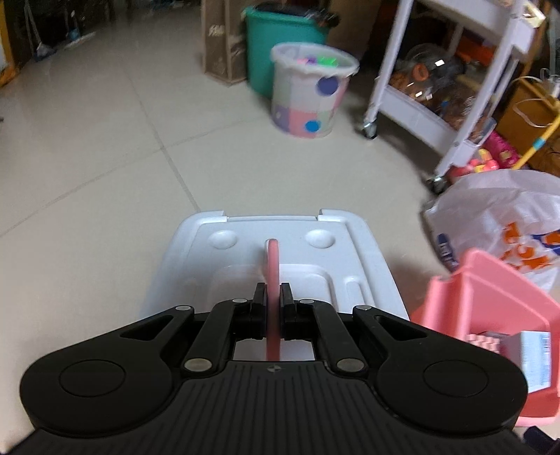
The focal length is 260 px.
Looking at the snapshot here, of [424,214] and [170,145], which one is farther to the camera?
[170,145]

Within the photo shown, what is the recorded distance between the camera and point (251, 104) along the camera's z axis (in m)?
0.649

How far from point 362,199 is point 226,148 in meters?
0.298

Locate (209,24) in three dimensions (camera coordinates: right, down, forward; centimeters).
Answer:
(-20.1, -61.9, 59.6)

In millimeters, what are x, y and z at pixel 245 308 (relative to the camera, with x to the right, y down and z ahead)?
(-13, 36, 111)

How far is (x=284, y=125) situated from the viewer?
0.570 meters

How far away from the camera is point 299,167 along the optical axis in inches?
20.30

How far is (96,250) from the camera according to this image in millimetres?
363

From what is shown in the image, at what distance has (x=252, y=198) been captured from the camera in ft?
1.498

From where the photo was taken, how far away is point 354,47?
723 mm

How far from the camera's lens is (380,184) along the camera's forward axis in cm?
51.7

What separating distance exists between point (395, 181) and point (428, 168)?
149mm

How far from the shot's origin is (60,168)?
1.521 feet

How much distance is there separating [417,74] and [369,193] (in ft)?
0.995

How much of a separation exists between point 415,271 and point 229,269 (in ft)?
1.193

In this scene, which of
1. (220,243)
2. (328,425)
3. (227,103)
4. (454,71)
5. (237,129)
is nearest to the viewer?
(328,425)

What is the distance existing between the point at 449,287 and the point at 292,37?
614 millimetres

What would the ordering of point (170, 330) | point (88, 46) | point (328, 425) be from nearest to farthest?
point (328, 425)
point (170, 330)
point (88, 46)

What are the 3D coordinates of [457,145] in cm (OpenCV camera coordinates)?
(36.8, -16.7, 41.1)

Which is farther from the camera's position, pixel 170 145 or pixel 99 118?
pixel 99 118

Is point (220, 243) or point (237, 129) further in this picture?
point (237, 129)

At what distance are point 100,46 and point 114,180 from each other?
1587 millimetres

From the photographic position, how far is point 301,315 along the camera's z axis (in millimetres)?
112
